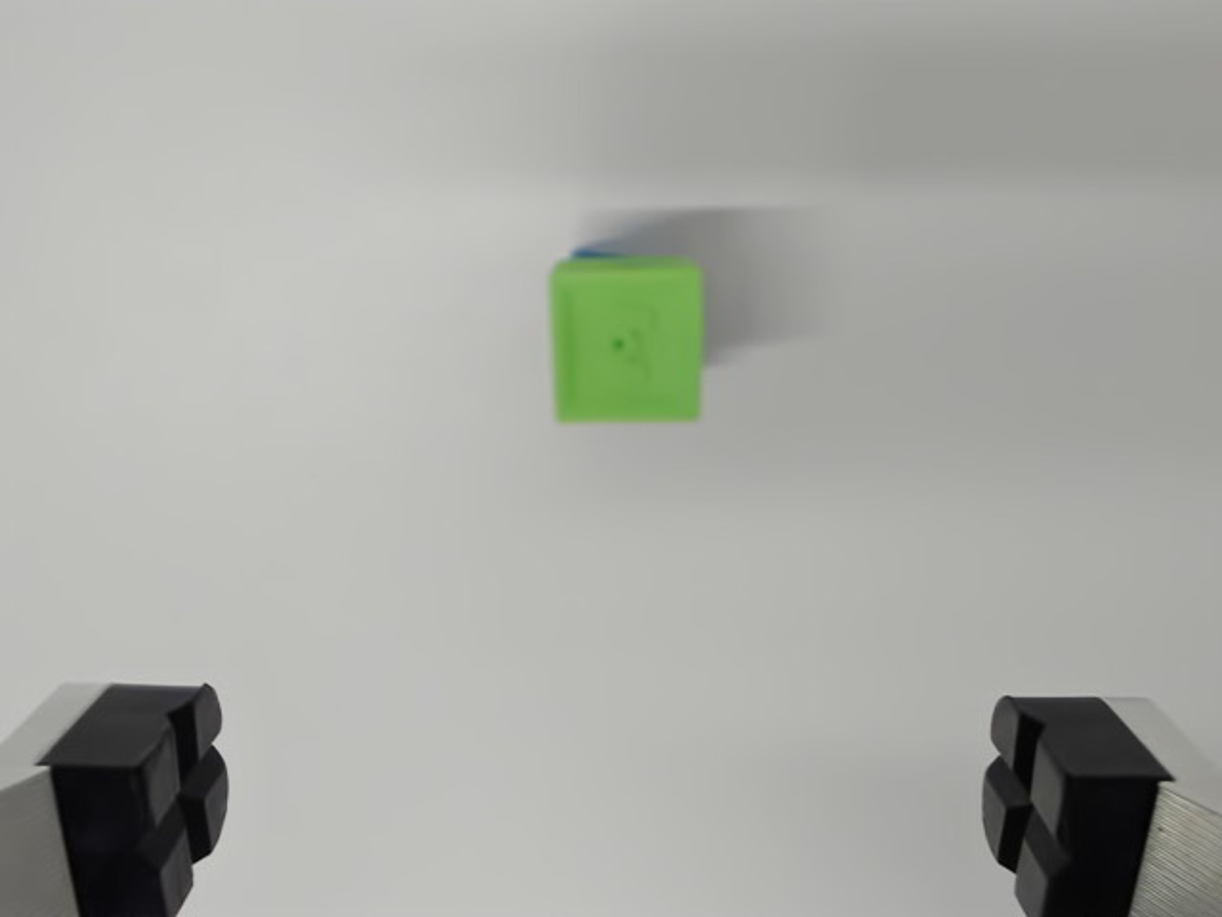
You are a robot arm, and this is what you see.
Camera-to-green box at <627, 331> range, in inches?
about 13.7 inches

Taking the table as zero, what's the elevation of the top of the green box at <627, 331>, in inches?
about 4.1 inches

